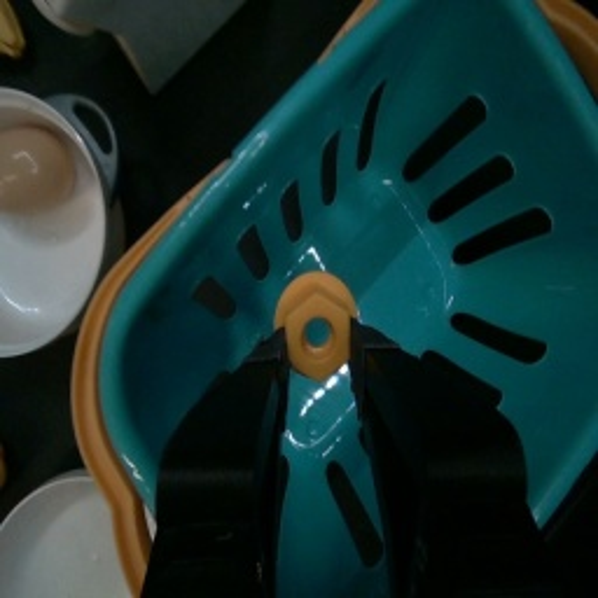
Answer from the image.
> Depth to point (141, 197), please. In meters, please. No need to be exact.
Approximately 0.27 meters.
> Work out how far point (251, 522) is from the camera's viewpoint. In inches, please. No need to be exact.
Approximately 3 inches.
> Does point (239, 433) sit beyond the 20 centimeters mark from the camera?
No.
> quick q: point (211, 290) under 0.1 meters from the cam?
No.
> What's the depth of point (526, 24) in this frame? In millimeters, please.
Approximately 163 millimeters.
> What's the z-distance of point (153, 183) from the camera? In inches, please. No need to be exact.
Approximately 11 inches.
